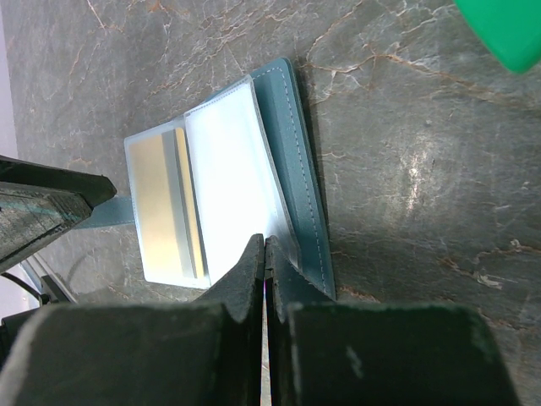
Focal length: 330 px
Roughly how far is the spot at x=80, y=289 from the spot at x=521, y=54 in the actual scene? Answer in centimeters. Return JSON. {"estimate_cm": 44.8}
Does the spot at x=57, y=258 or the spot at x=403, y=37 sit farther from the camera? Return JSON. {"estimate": "spot at x=57, y=258"}
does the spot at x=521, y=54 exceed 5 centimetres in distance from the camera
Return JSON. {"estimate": true}
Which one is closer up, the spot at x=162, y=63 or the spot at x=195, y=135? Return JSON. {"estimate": "spot at x=195, y=135"}
